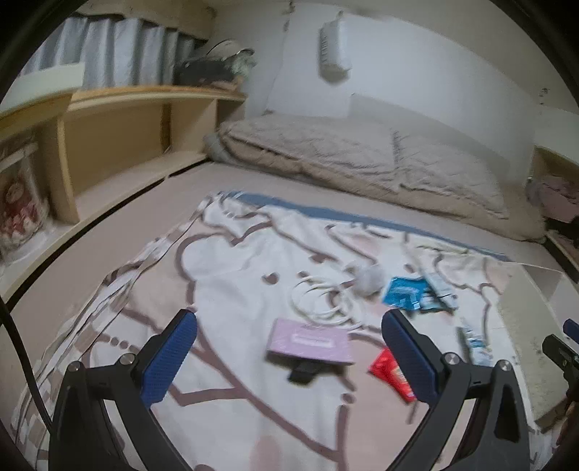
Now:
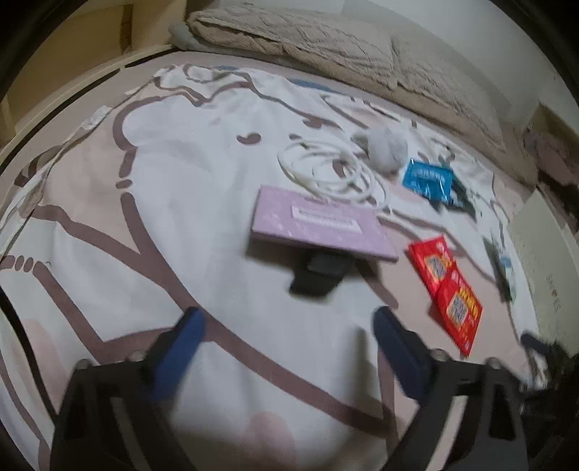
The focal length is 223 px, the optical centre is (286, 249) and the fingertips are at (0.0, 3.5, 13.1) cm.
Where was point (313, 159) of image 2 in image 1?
[313, 293]
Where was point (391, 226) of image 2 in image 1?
[362, 338]
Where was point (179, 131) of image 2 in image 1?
[222, 271]
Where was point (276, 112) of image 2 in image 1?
[290, 250]
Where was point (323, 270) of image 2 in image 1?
[304, 370]
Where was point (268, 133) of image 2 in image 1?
[283, 272]
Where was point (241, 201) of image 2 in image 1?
[263, 327]
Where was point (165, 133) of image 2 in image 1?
[213, 271]
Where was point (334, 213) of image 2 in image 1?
[318, 336]
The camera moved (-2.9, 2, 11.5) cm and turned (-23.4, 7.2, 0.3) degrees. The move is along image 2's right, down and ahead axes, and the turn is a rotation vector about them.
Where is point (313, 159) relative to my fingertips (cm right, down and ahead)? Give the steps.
Match in image 1: (313, 293)
Lens distortion: too large to triangulate
Estimated depth ≈ 20.8 cm
Right of the camera ≈ 2.7 cm
Down from the camera ≈ -8.8 cm
From the fingertips = (right, down, depth) - fingertips = (2.7, -8.8, 20.8) - (0.0, 3.5, 13.1) = (2.7, -12.3, 7.7) cm
If I closed now, would that point be between the fingertips? no
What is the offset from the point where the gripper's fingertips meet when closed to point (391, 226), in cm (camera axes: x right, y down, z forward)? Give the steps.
Match in image 1: (362, 338)
Lens distortion: large, but it has little effect on this depth
Corrected for the turn = (362, 338) rotated by (23.4, -7.2, -0.3) degrees = (328, 241)
Parallax in x = 328 - 391 = -63 px
Pixels from centre = 328 - 286 = 42 px
Depth = (focal length * move right - pixels from centre * move ahead) / parallax = (223 * (-2.9) - 42 * 11.5) / (-63) = (-646.7 - 483) / (-63) = -1129.7 / (-63) = 17.9 cm
Right of the camera ≈ 9.1 cm
Down from the camera ≈ -2.0 cm
From the fingertips = (right, down, depth) - fingertips = (9.1, -2.0, 17.9) - (0.0, 3.5, 13.1) = (9.1, -5.5, 4.8) cm
If I closed now, would that point be between the fingertips? no
